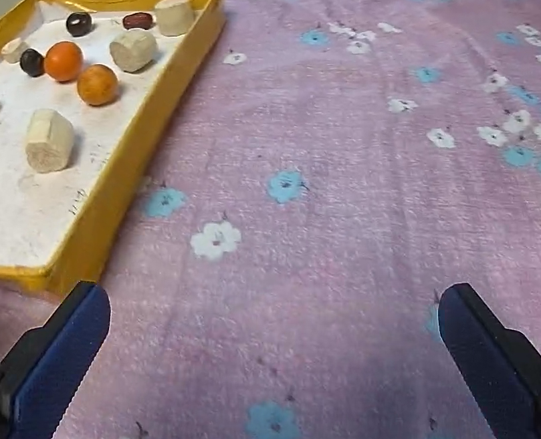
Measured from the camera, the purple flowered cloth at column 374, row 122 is 10.1 inches away.
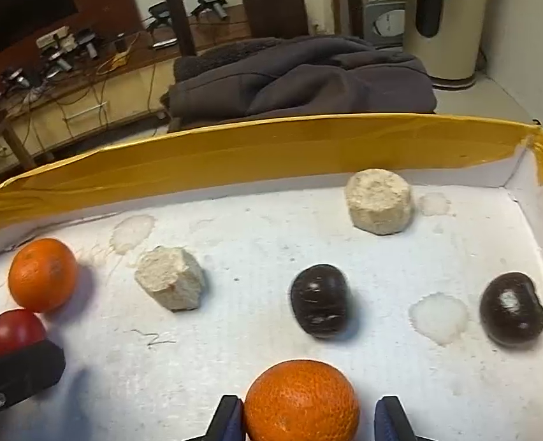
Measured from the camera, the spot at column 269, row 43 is 27.5 inches away.
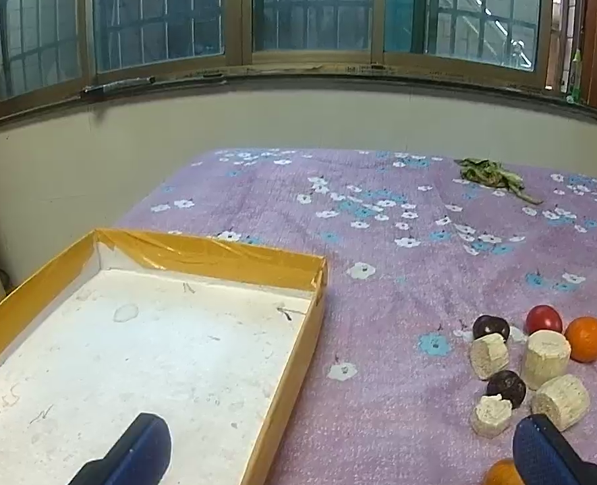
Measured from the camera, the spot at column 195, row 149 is 55.1 inches away.
